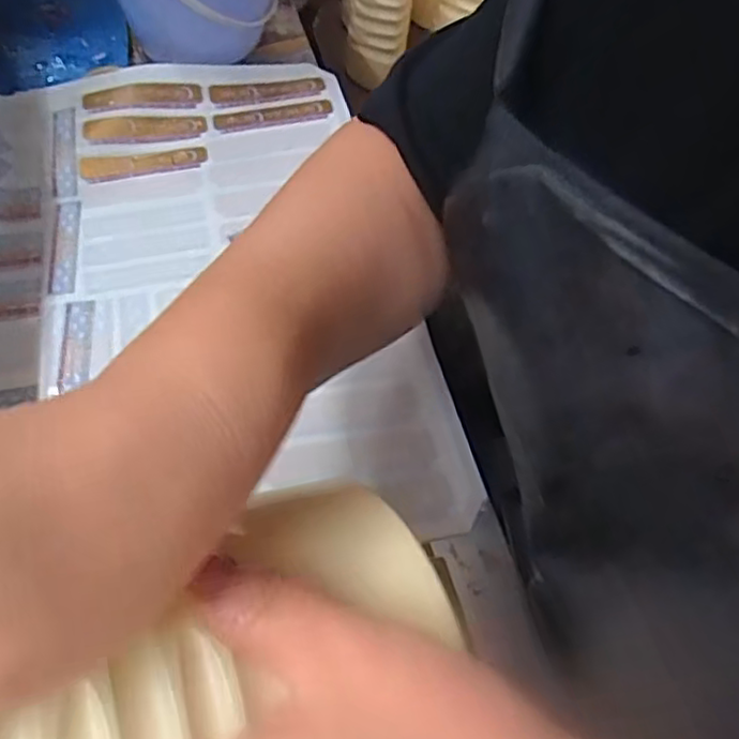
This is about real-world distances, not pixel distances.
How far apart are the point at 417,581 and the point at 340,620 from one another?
0.039 metres

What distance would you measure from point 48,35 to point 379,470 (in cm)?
47.5

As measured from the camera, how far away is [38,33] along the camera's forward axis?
1.839 ft

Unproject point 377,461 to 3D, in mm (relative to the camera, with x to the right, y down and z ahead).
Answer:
(3, 49, 396)

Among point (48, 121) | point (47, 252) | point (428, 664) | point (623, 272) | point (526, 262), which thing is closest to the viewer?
point (428, 664)

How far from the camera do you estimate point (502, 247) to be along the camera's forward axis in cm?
25.3

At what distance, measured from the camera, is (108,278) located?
44.2 cm

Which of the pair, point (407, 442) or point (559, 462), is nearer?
point (559, 462)

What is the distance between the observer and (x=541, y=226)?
0.238m

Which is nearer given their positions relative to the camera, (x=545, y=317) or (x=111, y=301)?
(x=545, y=317)

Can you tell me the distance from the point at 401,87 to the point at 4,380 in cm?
27.3

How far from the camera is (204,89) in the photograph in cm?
52.9

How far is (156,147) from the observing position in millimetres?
507

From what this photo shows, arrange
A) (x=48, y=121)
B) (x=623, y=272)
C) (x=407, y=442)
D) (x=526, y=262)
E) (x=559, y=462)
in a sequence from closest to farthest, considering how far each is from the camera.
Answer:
(x=623, y=272)
(x=526, y=262)
(x=559, y=462)
(x=407, y=442)
(x=48, y=121)

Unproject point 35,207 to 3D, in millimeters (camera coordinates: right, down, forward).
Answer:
(-236, -115, 469)

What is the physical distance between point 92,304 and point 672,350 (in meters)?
0.334

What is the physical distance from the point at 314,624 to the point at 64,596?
0.069 m

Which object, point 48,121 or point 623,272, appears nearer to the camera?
point 623,272

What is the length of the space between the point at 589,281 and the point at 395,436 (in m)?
0.187

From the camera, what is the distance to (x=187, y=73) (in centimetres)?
52.8

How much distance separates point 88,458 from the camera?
0.508ft

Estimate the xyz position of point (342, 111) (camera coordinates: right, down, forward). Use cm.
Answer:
(-2.2, -20.1, 54.3)

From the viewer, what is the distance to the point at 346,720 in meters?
0.179
